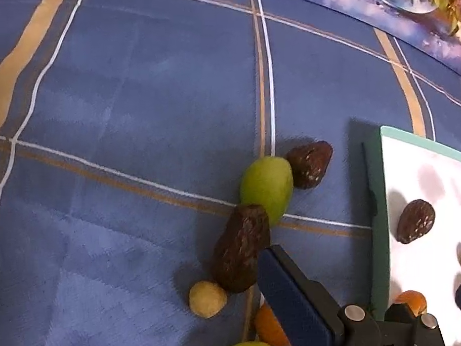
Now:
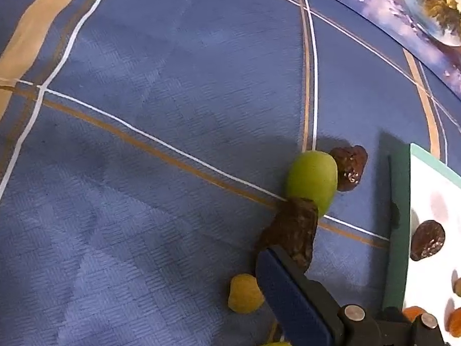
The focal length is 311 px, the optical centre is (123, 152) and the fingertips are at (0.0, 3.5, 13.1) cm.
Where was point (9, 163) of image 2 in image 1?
out of view
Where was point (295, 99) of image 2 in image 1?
[248, 108]
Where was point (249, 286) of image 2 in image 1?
[206, 292]
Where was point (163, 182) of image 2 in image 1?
[122, 207]
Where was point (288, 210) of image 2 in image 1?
[236, 219]
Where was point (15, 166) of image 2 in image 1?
out of view
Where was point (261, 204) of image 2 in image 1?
[217, 215]
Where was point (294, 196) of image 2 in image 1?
[243, 205]
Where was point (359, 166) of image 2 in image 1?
[319, 162]
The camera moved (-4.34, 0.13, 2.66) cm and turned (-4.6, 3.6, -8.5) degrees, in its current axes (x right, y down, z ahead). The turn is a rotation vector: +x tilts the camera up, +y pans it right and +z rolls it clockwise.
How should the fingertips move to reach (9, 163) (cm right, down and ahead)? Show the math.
Match in image 1: out of view, so can't triangulate
Estimated depth: about 18.2 cm
Right of the camera: about -7.0 cm
Down from the camera: about 0.6 cm
From the fingertips = (right, down, depth) - fingertips = (-7.0, 0.6, 18.2) - (0.0, 3.5, 13.1) = (-7.0, -2.9, 5.1) cm
Is that point where the fingertips would close? no
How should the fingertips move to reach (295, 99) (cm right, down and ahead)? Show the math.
Match in image 1: (248, 108)
Lens distortion: too large to triangulate
Estimated depth: about 22.4 cm
Right of the camera: about 14.0 cm
Down from the camera: about -4.4 cm
From the fingertips = (right, down, depth) - fingertips = (14.0, -4.4, 22.4) - (0.0, 3.5, 13.1) = (14.0, -7.9, 9.3) cm
Is that point where the fingertips would close? no
